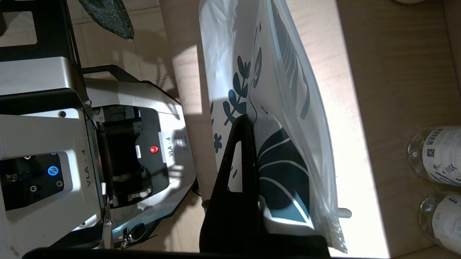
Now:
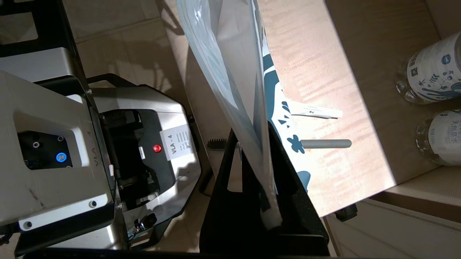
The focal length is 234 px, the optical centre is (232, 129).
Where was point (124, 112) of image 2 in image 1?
[124, 107]
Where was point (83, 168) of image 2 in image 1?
[74, 193]
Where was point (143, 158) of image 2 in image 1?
[139, 157]
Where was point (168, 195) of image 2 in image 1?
[160, 197]
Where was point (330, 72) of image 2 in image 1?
[341, 135]
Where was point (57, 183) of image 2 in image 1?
[42, 225]
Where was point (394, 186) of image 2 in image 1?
[388, 258]
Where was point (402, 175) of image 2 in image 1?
[398, 249]
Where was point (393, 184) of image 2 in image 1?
[388, 257]
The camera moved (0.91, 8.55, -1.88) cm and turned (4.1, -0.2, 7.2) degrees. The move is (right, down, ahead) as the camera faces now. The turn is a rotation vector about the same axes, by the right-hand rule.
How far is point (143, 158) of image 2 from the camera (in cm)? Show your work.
Same point in image 1: (139, 157)
Lens distortion: small
With the camera's turn undone = (139, 157) rotated by (-4.1, 0.2, -7.2) degrees = (144, 186)
Disparity in y = 186 − 158 = 28 px
Pixels from centre = 186 − 129 = 57 px
Depth = (focal length × move down − pixels from centre × move ahead) ÷ disparity = (234 × 8.55 − 57 × (-1.88)) ÷ 28 = (2000.7 − (-107.16)) ÷ 28 = 2107.86 ÷ 28 = 75.3 cm
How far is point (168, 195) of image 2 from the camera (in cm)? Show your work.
Same point in image 1: (160, 197)
Lens distortion: small
With the camera's turn undone = (160, 197) rotated by (-4.1, 0.2, -7.2) degrees = (169, 224)
Disparity in y = 224 − 195 = 29 px
Pixels from centre = 224 − 129 = 95 px
Depth = (focal length × move down − pixels from centre × move ahead) ÷ disparity = (234 × 8.55 − 95 × (-1.88)) ÷ 29 = (2000.7 − (-178.6)) ÷ 29 = 2179.3 ÷ 29 = 75.1 cm
